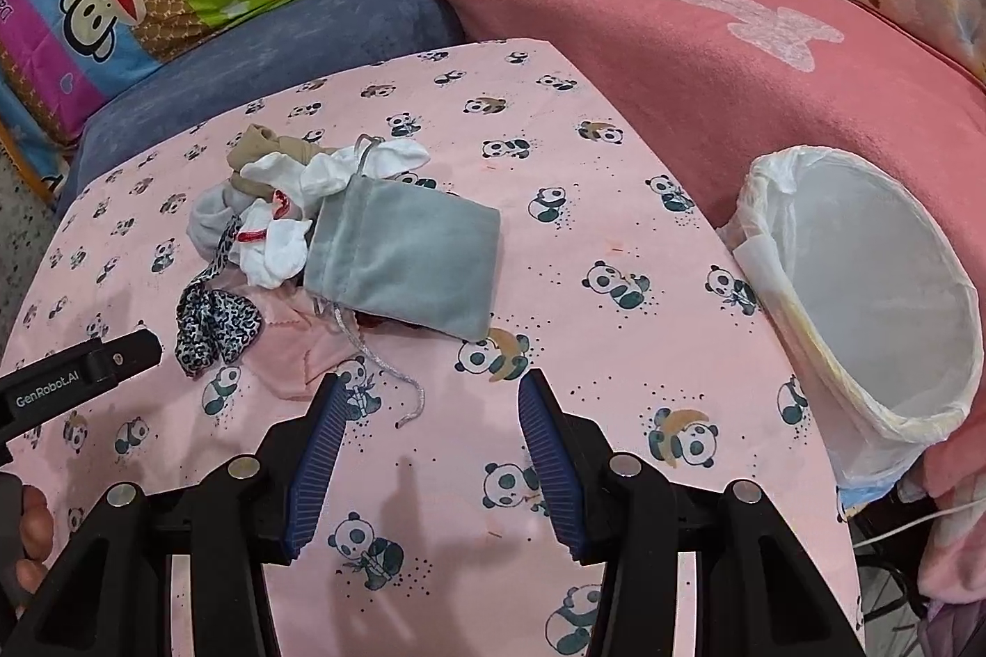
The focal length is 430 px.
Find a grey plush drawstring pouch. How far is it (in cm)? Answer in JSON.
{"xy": [396, 250], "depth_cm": 21.0}
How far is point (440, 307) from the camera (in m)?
0.206
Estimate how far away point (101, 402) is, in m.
0.229
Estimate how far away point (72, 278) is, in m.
0.330
